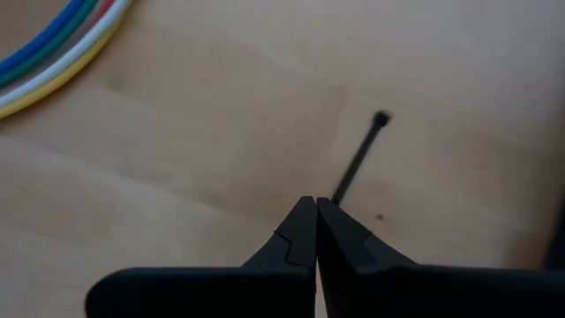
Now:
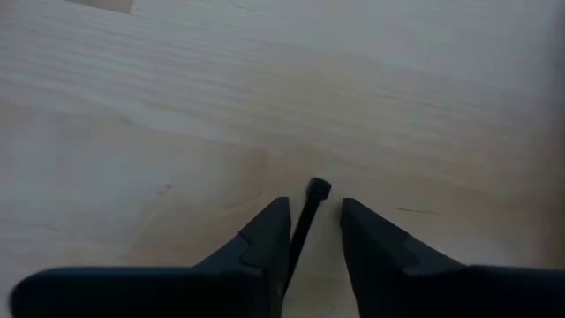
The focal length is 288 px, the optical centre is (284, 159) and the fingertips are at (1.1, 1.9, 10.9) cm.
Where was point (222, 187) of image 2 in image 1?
[309, 112]
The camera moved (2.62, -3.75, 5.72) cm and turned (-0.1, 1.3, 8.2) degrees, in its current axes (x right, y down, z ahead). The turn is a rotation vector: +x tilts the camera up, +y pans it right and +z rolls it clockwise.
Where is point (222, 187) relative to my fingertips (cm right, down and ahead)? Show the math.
Same point in image 1: (309, 112)
Lens distortion: small
Without the rotation = (309, 112) rotated by (0.1, -1.3, -8.2) degrees = (295, 109)
Shift in y = 109 - 187 = -78 px
Pixels from centre = 109 - 159 = -50 px
Depth = (focal length × move down - pixels from centre × move ahead) / shift = (288 × (-3.75) - (-50) × 5.72) / (-78) = (-1080 - (-286)) / (-78) = -794 / (-78) = 10.2 cm
Right of the camera = (x - centre x) × depth / focal length = (222 - 284) × 10.2 / 288 = -2.2 cm
Down from the camera = (y - centre y) × depth / focal length = (187 - 159) × 10.2 / 288 = 1.0 cm
Offset = (right, down, depth) - fingertips = (-2.2, 1.0, 10.2) - (1.1, 1.9, 10.9) = (-3.3, -0.9, -0.7) cm
Would closing now pinch that exact spot? maybe
